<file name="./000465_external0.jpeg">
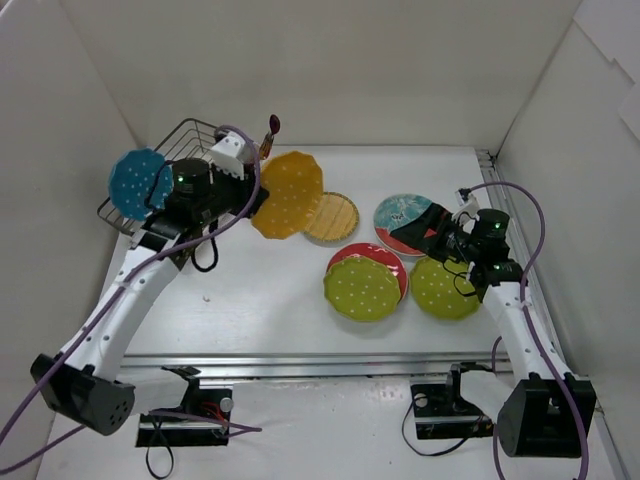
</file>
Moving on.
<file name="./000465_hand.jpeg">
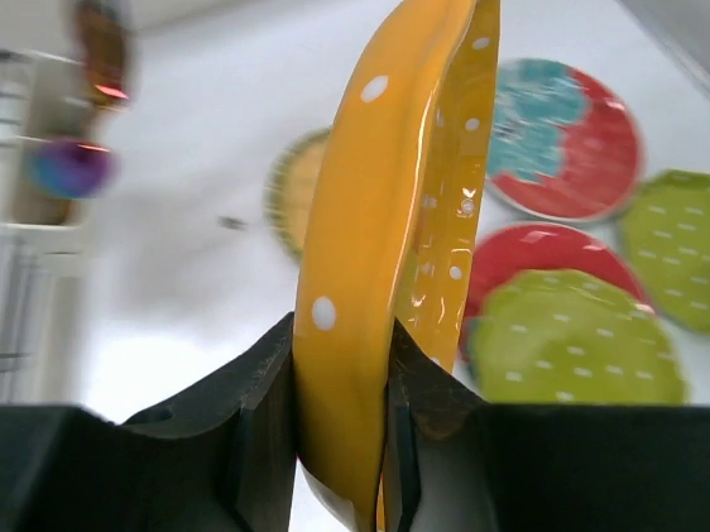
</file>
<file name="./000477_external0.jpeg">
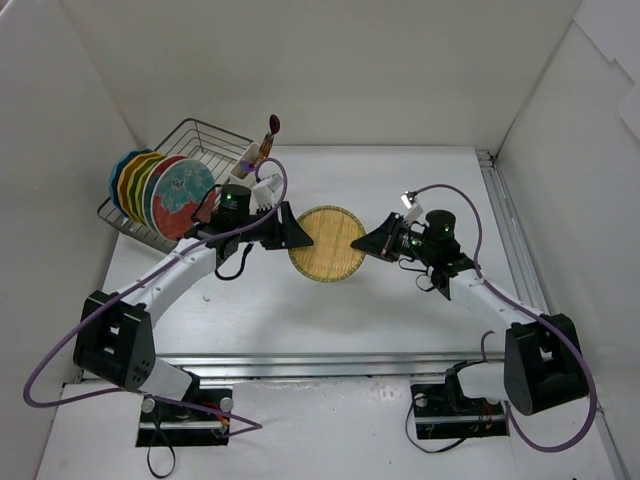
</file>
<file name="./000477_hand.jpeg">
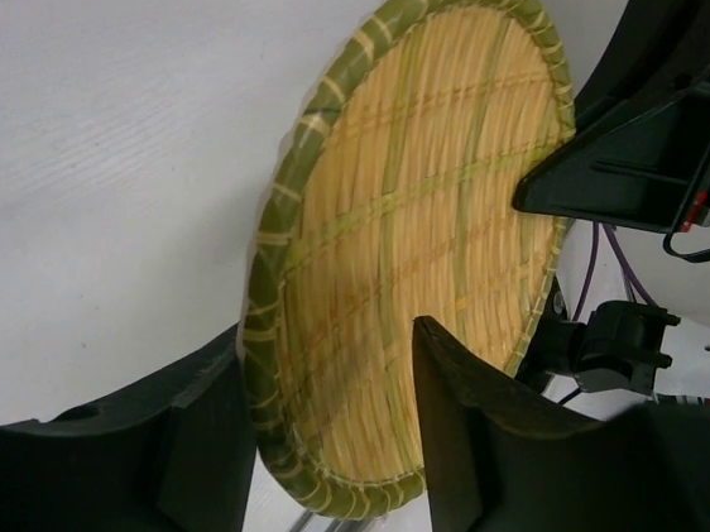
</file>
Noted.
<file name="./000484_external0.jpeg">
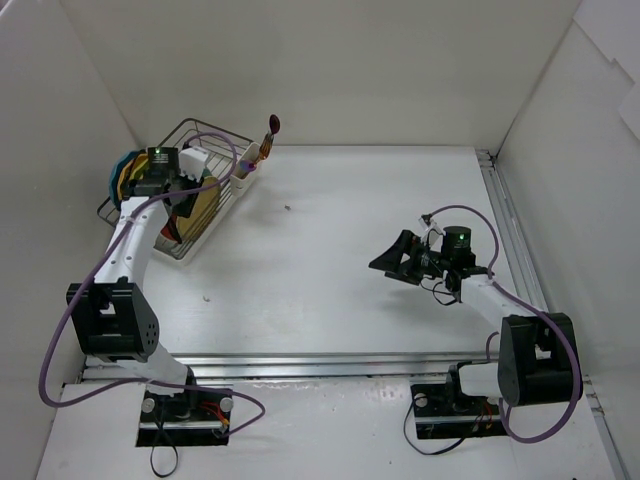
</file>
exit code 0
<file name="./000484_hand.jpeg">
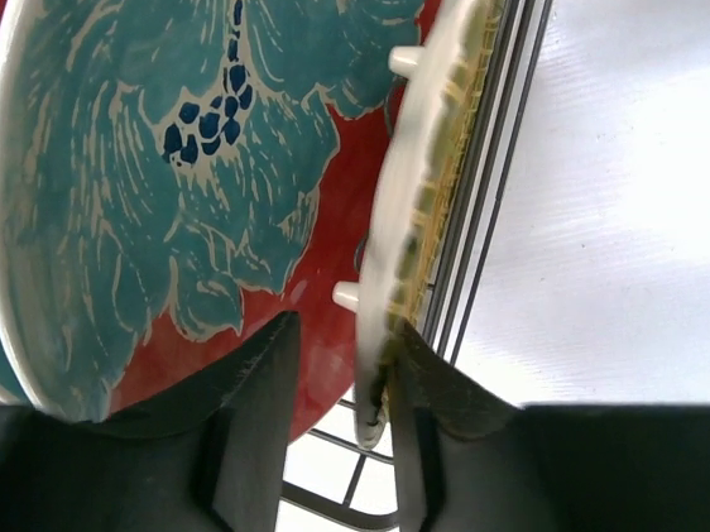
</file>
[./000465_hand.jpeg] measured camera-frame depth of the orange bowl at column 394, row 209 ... 10 cm
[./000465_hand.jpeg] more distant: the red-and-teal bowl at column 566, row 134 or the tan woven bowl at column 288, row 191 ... the red-and-teal bowl
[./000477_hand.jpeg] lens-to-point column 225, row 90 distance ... 31 cm
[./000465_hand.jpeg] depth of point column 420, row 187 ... 10 cm
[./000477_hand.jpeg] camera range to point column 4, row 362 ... 23 cm
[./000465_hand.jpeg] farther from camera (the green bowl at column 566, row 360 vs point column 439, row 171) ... the green bowl at column 566, row 360
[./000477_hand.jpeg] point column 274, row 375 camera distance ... 11 cm
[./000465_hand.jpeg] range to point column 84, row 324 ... 44 cm
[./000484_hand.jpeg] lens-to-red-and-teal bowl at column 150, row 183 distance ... 12 cm
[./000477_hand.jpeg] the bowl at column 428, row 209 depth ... 16 cm
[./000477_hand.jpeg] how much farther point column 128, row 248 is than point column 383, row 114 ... 15 cm
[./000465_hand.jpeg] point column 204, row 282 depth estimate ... 46 cm
